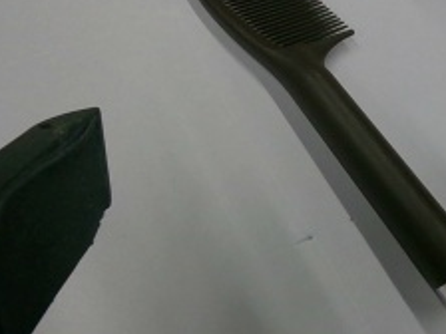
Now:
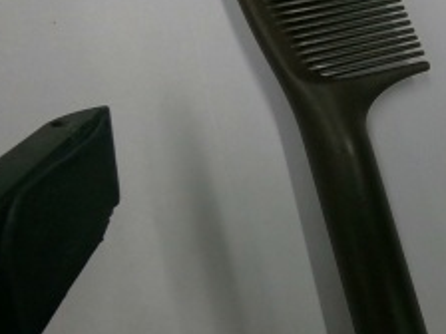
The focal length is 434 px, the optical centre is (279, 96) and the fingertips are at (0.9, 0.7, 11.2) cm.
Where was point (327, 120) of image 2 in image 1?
[296, 65]
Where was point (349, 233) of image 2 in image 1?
[337, 126]
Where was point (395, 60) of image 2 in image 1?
[330, 31]
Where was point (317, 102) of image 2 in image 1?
[286, 57]
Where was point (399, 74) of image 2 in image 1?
[337, 38]
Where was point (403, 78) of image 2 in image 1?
[340, 40]
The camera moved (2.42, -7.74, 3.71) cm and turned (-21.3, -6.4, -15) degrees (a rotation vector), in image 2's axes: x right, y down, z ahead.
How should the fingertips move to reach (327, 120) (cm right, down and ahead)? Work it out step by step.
Match in image 1: (296, 65)
Lens distortion: small
Corrected for the turn = (296, 65) rotated by (21.3, 6.4, 15) degrees = (380, -96)
Shift in y = -96 − 120 = -216 px
Pixels from centre = -96 − 96 = -192 px
Depth = (focal length × move down − pixels from centre × move ahead) / shift = (434 × (-7.74) − (-192) × 3.71) / (-216) = (-3359.16 − (-712.32)) / (-216) = -2646.84 / (-216) = 12.3 cm
Right of the camera = (x − centre x) × depth / focal length = (327 − 279) × 12.3 / 434 = 1.4 cm
Down from the camera = (y − centre y) × depth / focal length = (120 − 96) × 12.3 / 434 = 0.7 cm
From the fingertips = (right, down, depth) − fingertips = (1.4, 0.7, 12.3) − (0.9, 0.7, 11.2) = (0.5, 0.0, 1.1) cm
Is that point where the fingertips would close? maybe
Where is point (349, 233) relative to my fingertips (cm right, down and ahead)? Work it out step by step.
Match in image 1: (337, 126)
Lens distortion: small
Corrected for the turn = (337, 126) rotated by (21.3, 6.4, 15) degrees = (402, -17)
Shift in y = -17 − 233 = -250 px
Pixels from centre = -17 − 96 = -113 px
Depth = (focal length × move down − pixels from centre × move ahead) / shift = (434 × (-7.74) − (-113) × 3.71) / (-250) = (-3359.16 − (-419.23)) / (-250) = -2939.93 / (-250) = 11.8 cm
Right of the camera = (x − centre x) × depth / focal length = (349 − 279) × 11.8 / 434 = 1.9 cm
Down from the camera = (y − centre y) × depth / focal length = (233 − 96) × 11.8 / 434 = 3.7 cm
From the fingertips = (right, down, depth) − fingertips = (1.9, 3.7, 11.8) − (0.9, 0.7, 11.2) = (1.0, 3.0, 0.6) cm
Is that point where the fingertips would close? no
